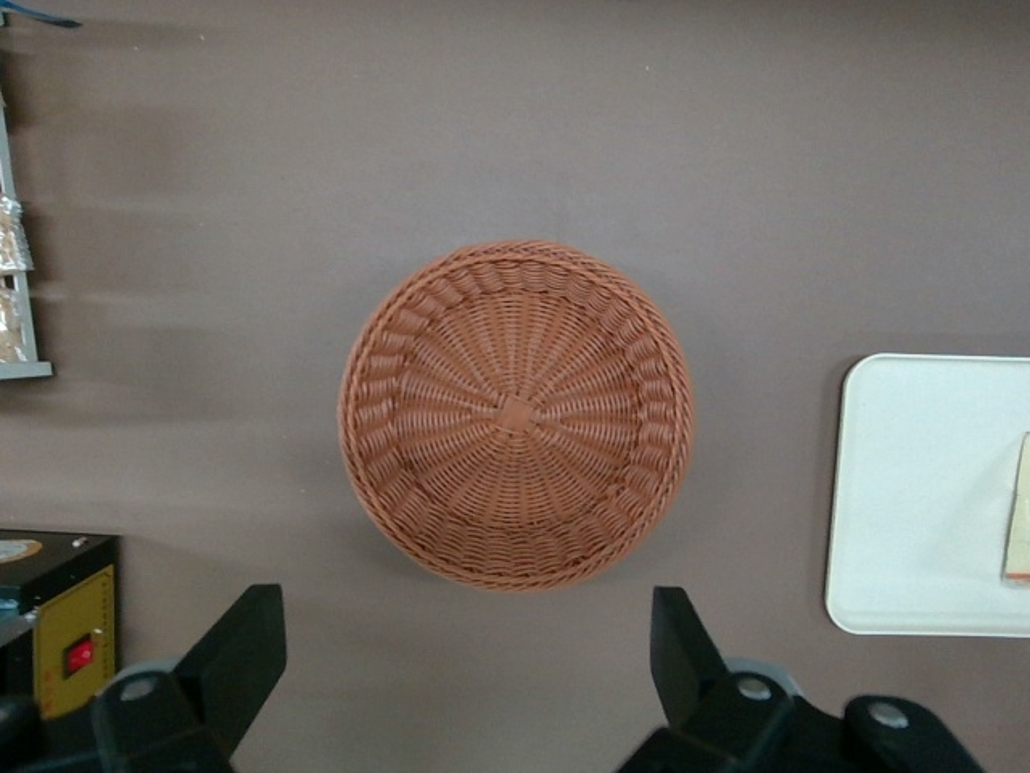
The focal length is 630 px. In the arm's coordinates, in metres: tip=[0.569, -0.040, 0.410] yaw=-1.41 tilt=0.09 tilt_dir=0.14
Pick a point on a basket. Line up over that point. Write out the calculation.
Basket: pixel (517, 413)
Where the gripper would land: (503, 421)
Error right in the image ≈ 0.012 m
Error up in the image ≈ 0.008 m
Image right, in the arm's axes = (cos(yaw), sin(yaw)) = (cos(-1.41), sin(-1.41)) = (0.160, -0.987)
Image up, in the arm's axes = (-sin(yaw), cos(yaw)) = (0.987, 0.160)
Move = error right · image right + error up · image up = 0.012 · (0.160, -0.987) + 0.008 · (0.987, 0.160) = (0.010, -0.011) m
New position = tip + move = (0.569, -0.040) + (0.010, -0.011) = (0.579, -0.051) m
Length of the move = √(0.010² + (-0.011)²) = 0.015 m
Already lined up (within 0.02 m)? 0.015 < 0.02, so yes
